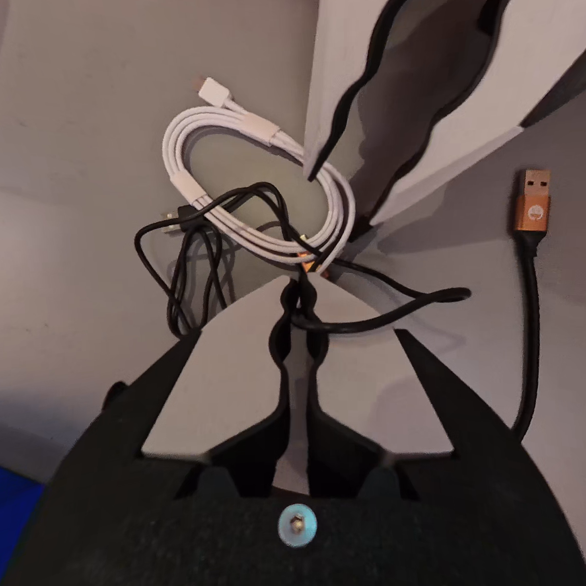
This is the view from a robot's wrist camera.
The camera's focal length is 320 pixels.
The range from the camera to point (470, 285) is 16.5 cm.
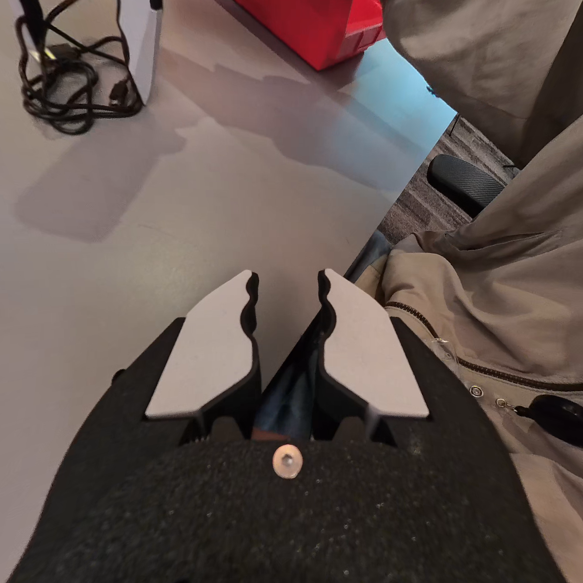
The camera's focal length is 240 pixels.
The range from the camera to point (18, 298) is 13.0 cm.
